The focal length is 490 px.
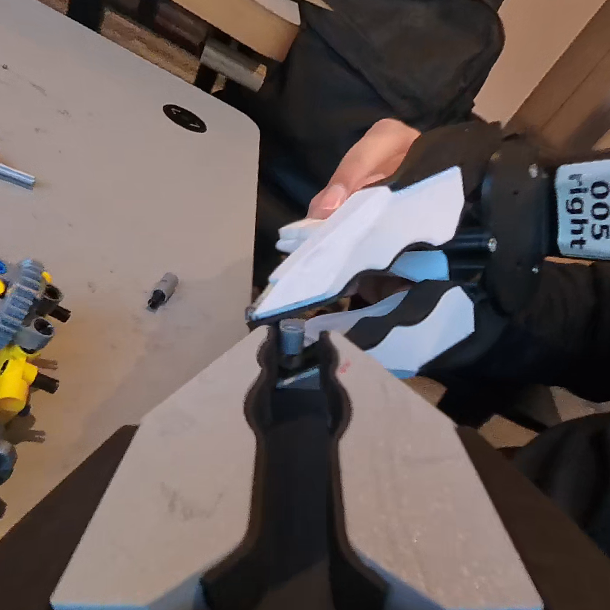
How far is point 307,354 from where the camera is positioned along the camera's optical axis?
0.153 m

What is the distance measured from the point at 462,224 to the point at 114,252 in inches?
6.55

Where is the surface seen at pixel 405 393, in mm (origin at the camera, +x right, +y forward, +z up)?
(21, 102, -20)

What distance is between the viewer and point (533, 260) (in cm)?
23.0

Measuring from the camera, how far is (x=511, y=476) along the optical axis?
0.080 meters

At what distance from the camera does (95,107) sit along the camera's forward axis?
0.349 m

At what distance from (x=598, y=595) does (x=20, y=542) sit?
0.082 meters

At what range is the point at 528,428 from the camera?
0.421 metres

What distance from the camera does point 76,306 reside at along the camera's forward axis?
0.212 metres

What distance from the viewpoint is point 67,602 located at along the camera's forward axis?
2.31 inches

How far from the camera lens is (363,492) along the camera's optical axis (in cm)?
7.7

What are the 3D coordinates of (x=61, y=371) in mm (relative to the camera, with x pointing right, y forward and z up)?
(-94, 185, -27)

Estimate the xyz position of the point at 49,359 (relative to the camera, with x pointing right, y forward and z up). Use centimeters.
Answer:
(-9.9, 18.6, -2.3)

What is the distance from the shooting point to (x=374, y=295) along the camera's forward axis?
0.231m
